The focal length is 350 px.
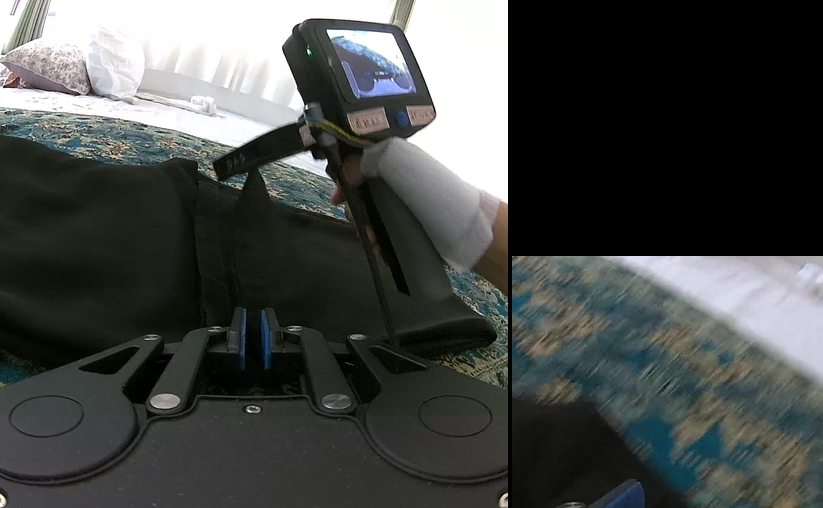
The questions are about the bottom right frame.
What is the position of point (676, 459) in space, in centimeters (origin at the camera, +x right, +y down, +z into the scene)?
(0.6, 5.3, 24.2)

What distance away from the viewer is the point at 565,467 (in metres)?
0.176

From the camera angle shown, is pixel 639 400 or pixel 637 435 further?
pixel 639 400

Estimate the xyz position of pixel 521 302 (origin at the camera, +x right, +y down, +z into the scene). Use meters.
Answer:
(-0.147, -0.078, 0.324)

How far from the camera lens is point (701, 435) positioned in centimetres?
27.2

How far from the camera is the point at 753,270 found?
37.02 inches

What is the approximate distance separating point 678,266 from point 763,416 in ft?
1.323

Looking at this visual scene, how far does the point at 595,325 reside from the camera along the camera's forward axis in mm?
344

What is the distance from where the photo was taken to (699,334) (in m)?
0.424

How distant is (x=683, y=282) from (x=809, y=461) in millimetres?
379

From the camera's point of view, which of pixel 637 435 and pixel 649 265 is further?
pixel 649 265

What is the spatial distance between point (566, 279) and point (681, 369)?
19.0cm

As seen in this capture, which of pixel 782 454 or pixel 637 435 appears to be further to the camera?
pixel 782 454

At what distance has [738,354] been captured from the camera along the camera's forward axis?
0.423 meters

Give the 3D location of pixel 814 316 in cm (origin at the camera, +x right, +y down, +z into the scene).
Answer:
(35.1, -16.6, 79.8)

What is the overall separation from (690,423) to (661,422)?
0.026m

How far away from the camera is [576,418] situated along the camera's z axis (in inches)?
7.76

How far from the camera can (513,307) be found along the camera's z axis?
31.3 cm

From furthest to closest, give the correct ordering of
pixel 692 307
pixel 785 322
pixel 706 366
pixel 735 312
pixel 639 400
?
1. pixel 785 322
2. pixel 735 312
3. pixel 692 307
4. pixel 706 366
5. pixel 639 400

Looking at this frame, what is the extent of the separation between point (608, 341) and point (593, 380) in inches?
2.55

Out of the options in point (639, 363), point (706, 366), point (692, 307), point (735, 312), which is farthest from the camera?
point (735, 312)

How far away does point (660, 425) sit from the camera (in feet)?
0.864

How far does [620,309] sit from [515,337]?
145mm
